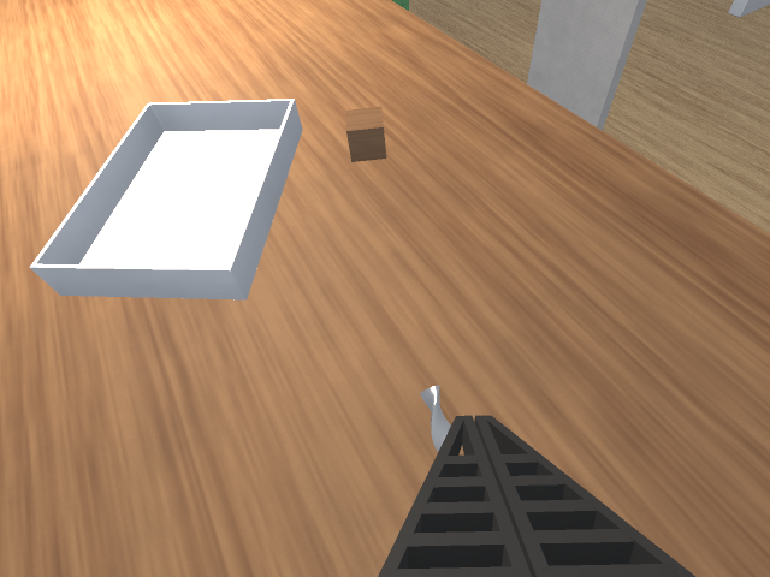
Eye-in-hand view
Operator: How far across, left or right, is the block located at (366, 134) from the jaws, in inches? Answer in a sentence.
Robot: The TCP must translate sideways to align with the block located at (366, 134), by 1.3 inches left.
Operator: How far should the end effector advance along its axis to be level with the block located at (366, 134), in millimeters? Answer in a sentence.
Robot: Moving straight along its axis, the tool tip reaches the level of the block located at (366, 134) after 236 millimeters.
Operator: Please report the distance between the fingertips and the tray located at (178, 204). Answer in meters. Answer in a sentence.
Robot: The gap from the gripper tips to the tray located at (178, 204) is around 0.273 meters.
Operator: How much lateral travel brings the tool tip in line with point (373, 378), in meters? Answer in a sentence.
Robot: The lateral offset of point (373, 378) from the gripper fingertips is 0.027 meters left.
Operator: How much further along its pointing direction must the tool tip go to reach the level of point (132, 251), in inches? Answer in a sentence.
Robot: The forward offset of point (132, 251) from the gripper's fingertips along the approach axis is 7.2 inches.
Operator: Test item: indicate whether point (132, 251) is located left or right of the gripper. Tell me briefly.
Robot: Measured against the claw, point (132, 251) lies left.
